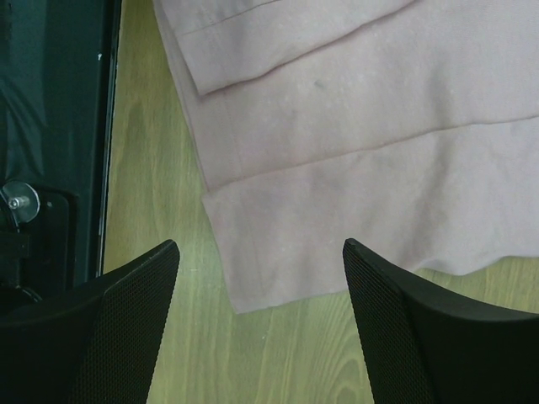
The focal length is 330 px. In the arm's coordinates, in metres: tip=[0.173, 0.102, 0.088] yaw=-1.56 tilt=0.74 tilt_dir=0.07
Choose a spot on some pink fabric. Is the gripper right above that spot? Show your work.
Pink fabric: at (390, 139)
Going straight down, the gripper lands at: (268, 216)
Error right in the image ≈ 0.080 m
Error up in the image ≈ 0.051 m
Image right, in the arm's axes = (cos(yaw), sin(yaw)) = (cos(-1.56), sin(-1.56)) = (0.011, -1.000)
Image up, in the arm's axes = (-sin(yaw), cos(yaw)) = (1.000, 0.011)
Move = error right × image right + error up × image up = 0.080 × (0.011, -1.000) + 0.051 × (1.000, 0.011) = (0.052, -0.079) m
New position = tip + move = (0.173, 0.102) + (0.052, -0.079) = (0.225, 0.023) m
Length of the move = √(0.052² + (-0.079)²) = 0.095 m
Lined up (within 0.02 m)? 0.095 ≥ 0.02, so no
